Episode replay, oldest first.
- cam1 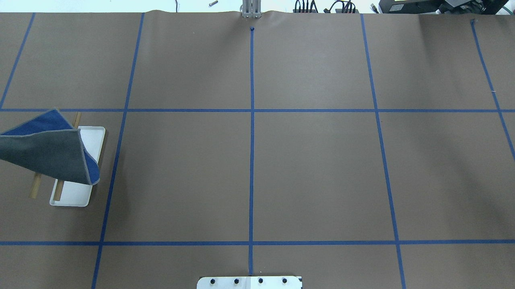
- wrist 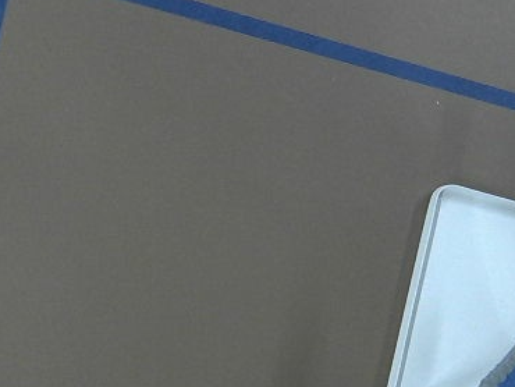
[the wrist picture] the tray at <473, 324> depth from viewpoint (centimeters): 37.5
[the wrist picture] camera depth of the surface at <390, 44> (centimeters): 37.2
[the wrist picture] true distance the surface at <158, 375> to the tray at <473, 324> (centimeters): 18.4
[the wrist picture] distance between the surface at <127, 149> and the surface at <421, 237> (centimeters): 17.3
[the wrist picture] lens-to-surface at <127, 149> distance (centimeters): 34.5
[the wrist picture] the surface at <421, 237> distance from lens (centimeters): 37.2
